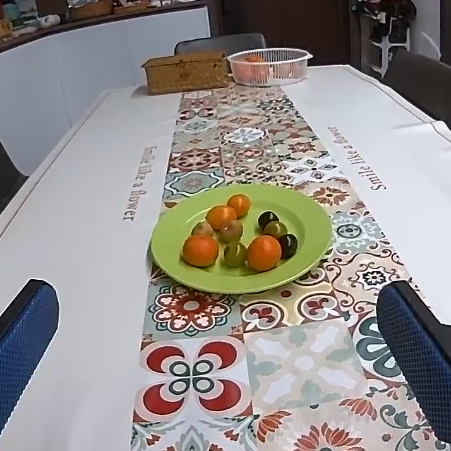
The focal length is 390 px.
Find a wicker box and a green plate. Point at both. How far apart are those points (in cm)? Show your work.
Wicker box: pixel (202, 69), depth ≈ 115.9 cm
Green plate: pixel (300, 212), depth ≈ 49.7 cm
Difference in the image plane ≈ 39.7 cm
Depth difference = 115.9 − 49.7 = 66.2 cm
Straight-line distance = √(difference in the image plane² + depth difference²) = √(39.7² + 66.2²) = 77.2 cm
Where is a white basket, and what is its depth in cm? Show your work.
Pixel: (283, 67)
Edge pixels: (231, 69), (307, 64)
Size in the image = √((307 − 231)² + (69 − 64)²) = 76 px
Physical size ≈ 23.3 cm
Depth = focal length × physical size ÷ size in the image = 390 × 23.3 ÷ 76 = 119.6 cm
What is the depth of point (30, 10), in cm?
212.8
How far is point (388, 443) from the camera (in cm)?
22.1
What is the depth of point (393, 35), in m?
2.063
